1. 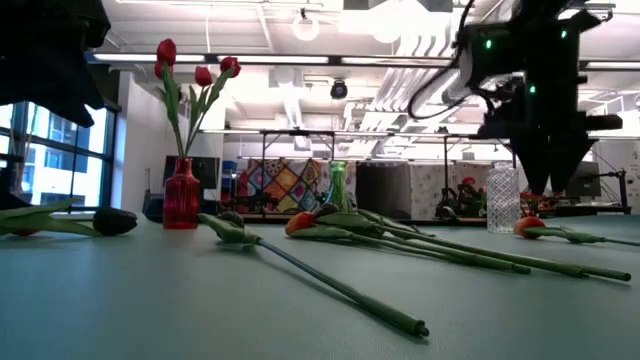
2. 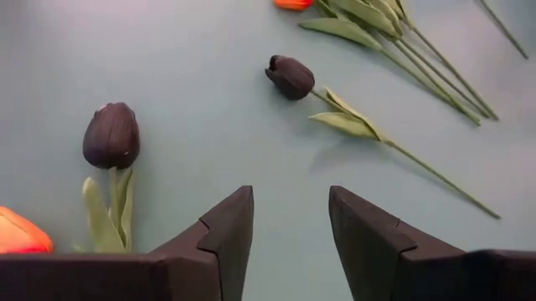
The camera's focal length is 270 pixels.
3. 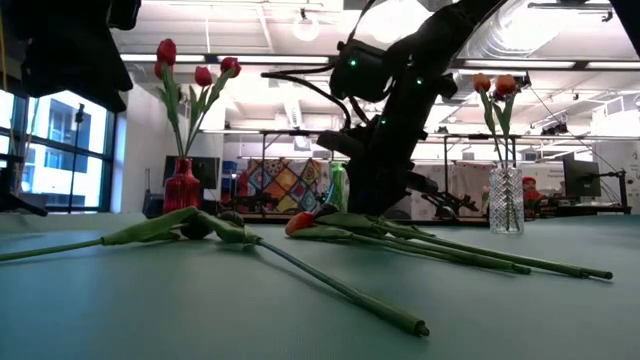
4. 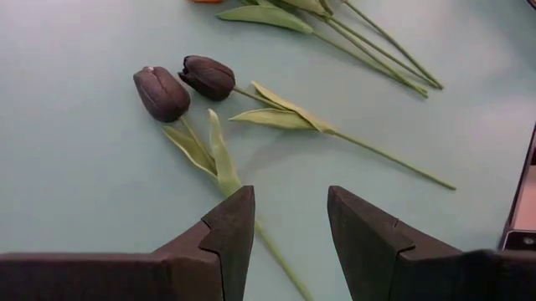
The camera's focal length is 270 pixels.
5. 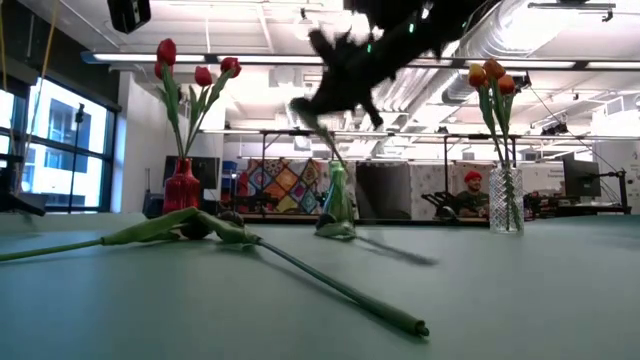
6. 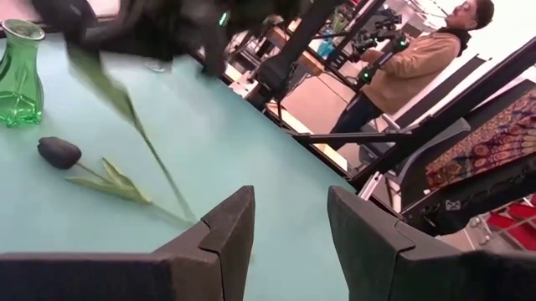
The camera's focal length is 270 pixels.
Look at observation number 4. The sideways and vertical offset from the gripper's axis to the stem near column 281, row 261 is 0.0 cm left and 10.9 cm down.
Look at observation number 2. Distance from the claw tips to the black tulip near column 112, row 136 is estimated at 13.8 cm.
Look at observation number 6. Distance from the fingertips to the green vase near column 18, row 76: 38.7 cm.
